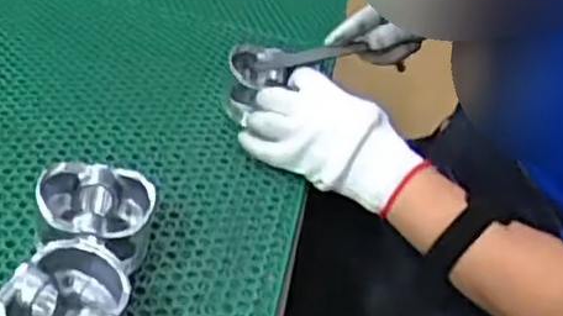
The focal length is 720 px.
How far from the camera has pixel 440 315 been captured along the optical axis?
2.456ft

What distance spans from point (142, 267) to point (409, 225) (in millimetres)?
218

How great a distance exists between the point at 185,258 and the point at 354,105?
0.668 ft

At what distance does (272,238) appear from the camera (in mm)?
591

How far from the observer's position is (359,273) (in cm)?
102.6

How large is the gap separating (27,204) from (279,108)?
0.752ft

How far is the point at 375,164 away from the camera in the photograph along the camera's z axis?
635mm

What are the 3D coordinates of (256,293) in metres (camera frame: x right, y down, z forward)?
(-0.020, 0.097, 0.546)

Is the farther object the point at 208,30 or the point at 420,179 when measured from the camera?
the point at 208,30

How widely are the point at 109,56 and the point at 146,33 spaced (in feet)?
0.21

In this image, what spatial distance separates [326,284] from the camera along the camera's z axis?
1.01 metres

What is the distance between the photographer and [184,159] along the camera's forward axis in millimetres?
643

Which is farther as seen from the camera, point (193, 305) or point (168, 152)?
point (168, 152)

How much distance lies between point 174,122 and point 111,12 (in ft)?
0.66

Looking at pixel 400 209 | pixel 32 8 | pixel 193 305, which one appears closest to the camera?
pixel 193 305

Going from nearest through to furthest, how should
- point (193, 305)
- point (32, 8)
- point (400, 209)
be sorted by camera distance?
point (193, 305) → point (400, 209) → point (32, 8)

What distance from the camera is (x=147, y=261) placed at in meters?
0.54

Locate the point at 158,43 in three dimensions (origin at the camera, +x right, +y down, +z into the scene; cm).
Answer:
(-13.3, -12.5, 77.4)

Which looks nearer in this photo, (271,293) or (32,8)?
(271,293)

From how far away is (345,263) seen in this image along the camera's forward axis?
1027mm

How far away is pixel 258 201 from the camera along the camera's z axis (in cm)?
62.2

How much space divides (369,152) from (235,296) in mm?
181

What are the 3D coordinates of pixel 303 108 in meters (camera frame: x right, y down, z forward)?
(0.017, -0.043, 0.630)
